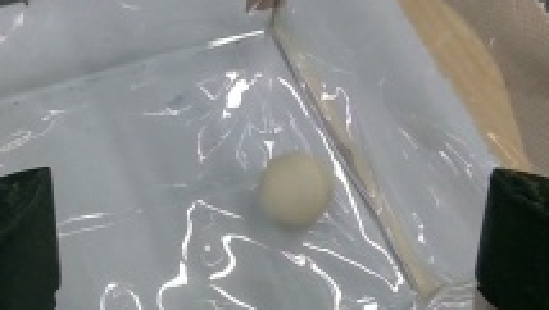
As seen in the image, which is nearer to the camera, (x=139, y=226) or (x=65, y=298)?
(x=65, y=298)

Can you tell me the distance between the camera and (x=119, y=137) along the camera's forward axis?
1.058ft

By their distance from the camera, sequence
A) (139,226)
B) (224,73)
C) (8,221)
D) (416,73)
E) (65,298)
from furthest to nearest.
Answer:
(416,73)
(224,73)
(139,226)
(65,298)
(8,221)

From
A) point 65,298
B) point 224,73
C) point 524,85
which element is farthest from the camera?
point 224,73

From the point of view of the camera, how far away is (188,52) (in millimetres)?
357

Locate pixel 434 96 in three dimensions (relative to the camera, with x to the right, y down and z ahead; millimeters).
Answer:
(105, -39, 381)

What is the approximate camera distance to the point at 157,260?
29.5cm

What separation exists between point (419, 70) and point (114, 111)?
204 millimetres

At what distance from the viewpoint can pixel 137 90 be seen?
1.111 feet

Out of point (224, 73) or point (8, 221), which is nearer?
point (8, 221)

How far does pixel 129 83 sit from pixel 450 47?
0.226m

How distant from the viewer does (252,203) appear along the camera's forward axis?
12.58 inches

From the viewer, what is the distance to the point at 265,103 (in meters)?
0.351

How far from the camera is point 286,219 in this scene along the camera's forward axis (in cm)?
31.9

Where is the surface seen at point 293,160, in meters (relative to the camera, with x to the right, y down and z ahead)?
(0.011, 0.003, 0.337)

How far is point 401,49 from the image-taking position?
1.286ft

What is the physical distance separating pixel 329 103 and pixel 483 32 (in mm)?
160

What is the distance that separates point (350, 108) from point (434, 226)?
0.290 ft

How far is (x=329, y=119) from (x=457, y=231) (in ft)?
0.330

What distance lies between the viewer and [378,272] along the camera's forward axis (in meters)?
0.315

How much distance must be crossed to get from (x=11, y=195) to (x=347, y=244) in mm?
257

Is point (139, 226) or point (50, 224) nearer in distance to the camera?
point (50, 224)

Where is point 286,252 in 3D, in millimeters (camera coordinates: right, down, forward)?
(6, 54, 310)
